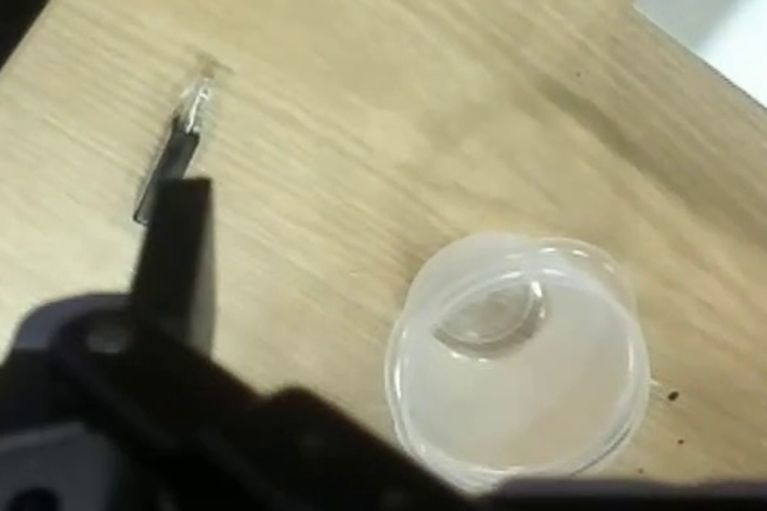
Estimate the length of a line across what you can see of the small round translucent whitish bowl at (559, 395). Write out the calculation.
Physical span: about 9.5 cm
Edge pixels: (384, 378), (643, 333)
Span in pixels = sqrt((643 - 384)^2 + (378 - 333)^2) = 263 px
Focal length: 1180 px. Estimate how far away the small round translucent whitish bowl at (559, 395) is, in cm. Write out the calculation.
Distance from the camera = focal length * physical span / span in pixels = 1180 * 9.5 / 263 = 42.6 cm
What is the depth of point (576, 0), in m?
0.453
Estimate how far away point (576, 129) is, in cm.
47.0
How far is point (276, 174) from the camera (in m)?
0.456
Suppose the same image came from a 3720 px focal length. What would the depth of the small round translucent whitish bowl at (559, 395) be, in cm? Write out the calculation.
Distance from the camera = focal length * physical span / span in pixels = 3720 * 9.5 / 263 = 134.4 cm
